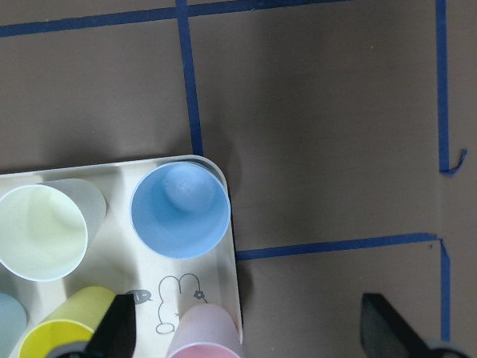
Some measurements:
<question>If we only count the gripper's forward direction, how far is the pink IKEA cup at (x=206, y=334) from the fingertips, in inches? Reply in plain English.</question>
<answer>Projected onto the approach axis, the distance from the fingertips to the pink IKEA cup at (x=206, y=334) comes to 5.7 inches.</answer>
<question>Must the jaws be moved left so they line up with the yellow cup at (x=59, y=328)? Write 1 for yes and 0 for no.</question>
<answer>1</answer>
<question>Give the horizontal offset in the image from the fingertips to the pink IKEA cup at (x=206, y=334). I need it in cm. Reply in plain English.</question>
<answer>The left/right displacement of the pink IKEA cup at (x=206, y=334) relative to the tool tip is 2.8 centimeters left.</answer>
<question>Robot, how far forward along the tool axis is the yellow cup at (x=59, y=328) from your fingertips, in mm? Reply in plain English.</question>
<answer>The approach-axis offset between the TCP and the yellow cup at (x=59, y=328) is 170 millimeters.</answer>
